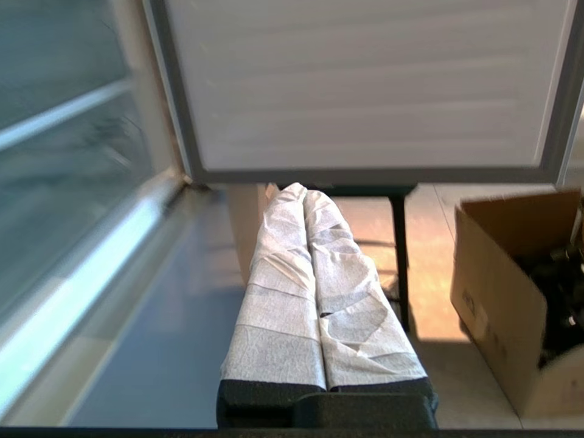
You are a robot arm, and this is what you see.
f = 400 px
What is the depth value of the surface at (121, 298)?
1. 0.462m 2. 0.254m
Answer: 1
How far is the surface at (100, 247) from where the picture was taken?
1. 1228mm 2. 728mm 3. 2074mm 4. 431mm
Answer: 4
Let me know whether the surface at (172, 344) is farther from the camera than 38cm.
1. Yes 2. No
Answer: 1
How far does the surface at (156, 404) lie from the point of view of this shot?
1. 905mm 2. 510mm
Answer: 2
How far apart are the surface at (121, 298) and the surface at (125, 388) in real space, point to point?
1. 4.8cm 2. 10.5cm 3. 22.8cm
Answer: 2
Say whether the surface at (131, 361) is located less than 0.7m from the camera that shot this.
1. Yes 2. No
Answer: 1
